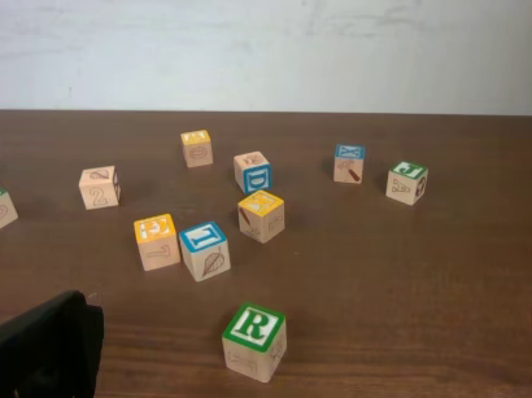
1. How much is the width of the cube at x=204, y=243? Answer in a sentence.
The cube at x=204, y=243 has a width of 3.6 centimeters.
2. distance from camera to the cube at x=204, y=243? Answer in a sentence.
Along the camera's viewing axis, the cube at x=204, y=243 is 32.8 centimeters out.
